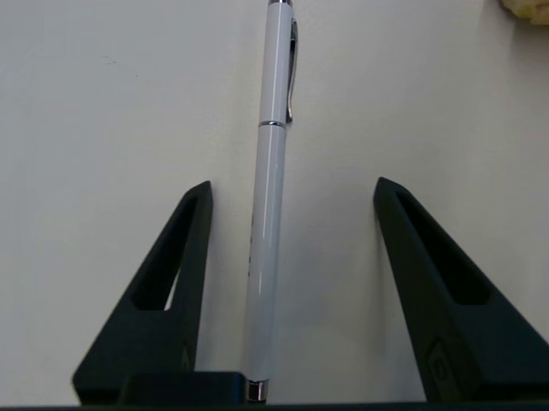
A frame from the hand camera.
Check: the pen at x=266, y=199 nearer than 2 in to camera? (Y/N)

N

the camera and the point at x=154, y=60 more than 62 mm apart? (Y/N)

Y

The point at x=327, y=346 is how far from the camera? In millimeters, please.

Roughly 105 mm.

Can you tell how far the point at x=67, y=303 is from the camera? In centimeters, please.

Roughly 10.6 cm.

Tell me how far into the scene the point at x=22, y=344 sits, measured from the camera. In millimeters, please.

I'd say 105 mm.

